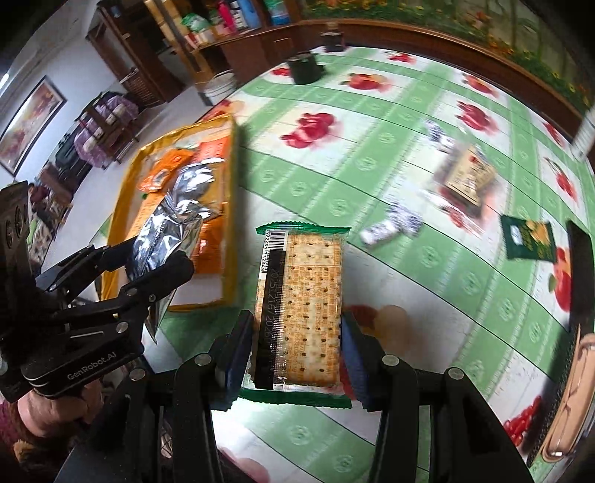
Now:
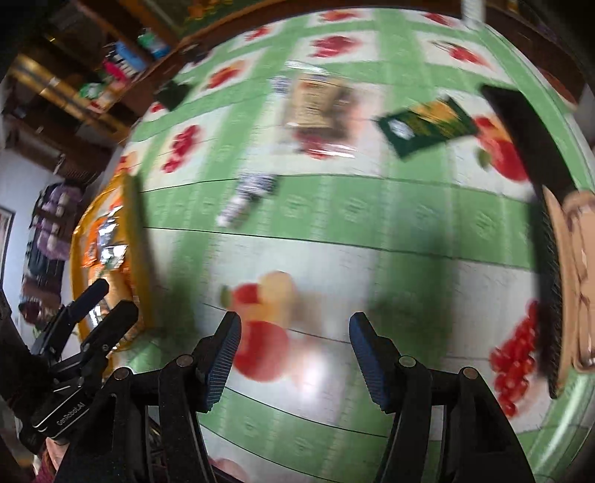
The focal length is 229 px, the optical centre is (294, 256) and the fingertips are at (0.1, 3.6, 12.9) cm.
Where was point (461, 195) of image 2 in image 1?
[531, 304]
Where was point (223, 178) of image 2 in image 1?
[364, 190]
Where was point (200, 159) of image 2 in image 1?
[334, 153]
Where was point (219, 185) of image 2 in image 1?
[357, 194]
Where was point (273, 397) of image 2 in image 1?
[346, 416]
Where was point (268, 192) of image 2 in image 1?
[413, 233]
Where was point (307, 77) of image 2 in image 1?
[475, 152]
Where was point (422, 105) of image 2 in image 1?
[532, 222]
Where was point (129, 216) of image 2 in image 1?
[232, 168]
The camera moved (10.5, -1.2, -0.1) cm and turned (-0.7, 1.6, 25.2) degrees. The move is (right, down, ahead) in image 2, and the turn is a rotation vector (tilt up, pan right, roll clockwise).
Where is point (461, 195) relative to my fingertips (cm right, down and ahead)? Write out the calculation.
In image 1: (531, 304)
Lens distortion: too large to triangulate
Estimated depth ≈ 13.8 cm
Right of the camera ≈ 13.0 cm
Down from the camera ≈ -4.7 cm
Offset = (right, down, depth) - fingertips = (13.0, -4.7, 13.8) - (0.1, 3.6, 12.9) = (12.9, -8.3, 0.9) cm
If I closed now, would that point be between the fingertips? no
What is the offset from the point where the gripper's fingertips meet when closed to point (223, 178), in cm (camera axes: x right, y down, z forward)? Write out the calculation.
In image 1: (364, 190)
Lens distortion: too large to triangulate
Estimated depth ≈ 22.7 cm
Right of the camera ≈ -7.6 cm
Down from the camera ≈ -8.4 cm
Offset = (right, down, depth) - fingertips = (-7.6, -8.4, 22.7) - (0.1, 3.6, 12.9) = (-7.7, -12.0, 9.8) cm
If I closed now, would that point be between the fingertips? no
